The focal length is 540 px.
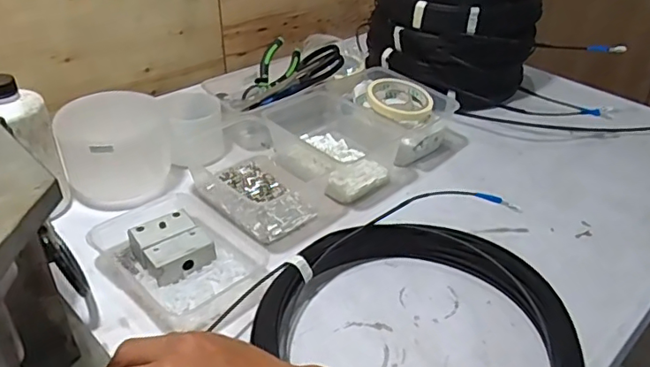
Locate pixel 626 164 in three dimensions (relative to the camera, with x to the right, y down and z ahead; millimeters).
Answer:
(418, -27, 722)

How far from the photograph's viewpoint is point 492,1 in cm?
95.8

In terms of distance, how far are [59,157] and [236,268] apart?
247 mm

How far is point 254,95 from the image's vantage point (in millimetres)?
822

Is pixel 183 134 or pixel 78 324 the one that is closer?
pixel 78 324

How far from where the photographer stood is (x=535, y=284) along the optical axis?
1.675 feet

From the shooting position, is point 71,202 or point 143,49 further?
point 143,49

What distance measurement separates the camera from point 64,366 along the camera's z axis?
0.466m

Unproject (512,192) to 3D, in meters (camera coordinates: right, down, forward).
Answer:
(0.242, 0.011, 0.685)

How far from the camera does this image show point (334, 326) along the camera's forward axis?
527mm

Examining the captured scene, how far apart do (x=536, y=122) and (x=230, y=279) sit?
0.526 meters

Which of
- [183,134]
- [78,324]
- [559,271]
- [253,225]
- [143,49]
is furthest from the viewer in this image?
[143,49]

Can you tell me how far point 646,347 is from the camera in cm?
130.8

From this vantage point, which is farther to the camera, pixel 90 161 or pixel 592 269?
pixel 90 161

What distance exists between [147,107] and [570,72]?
1.237 meters

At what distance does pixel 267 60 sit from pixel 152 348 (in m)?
0.532

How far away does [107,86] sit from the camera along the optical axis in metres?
0.976

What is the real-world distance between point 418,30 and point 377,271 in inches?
16.26

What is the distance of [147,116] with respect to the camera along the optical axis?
2.280 ft

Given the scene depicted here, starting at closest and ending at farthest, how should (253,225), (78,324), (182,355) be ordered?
1. (182,355)
2. (78,324)
3. (253,225)

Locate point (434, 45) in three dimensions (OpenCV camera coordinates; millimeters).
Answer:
(167, -211, 813)

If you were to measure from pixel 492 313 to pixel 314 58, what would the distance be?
0.458 meters

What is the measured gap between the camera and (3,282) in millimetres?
300
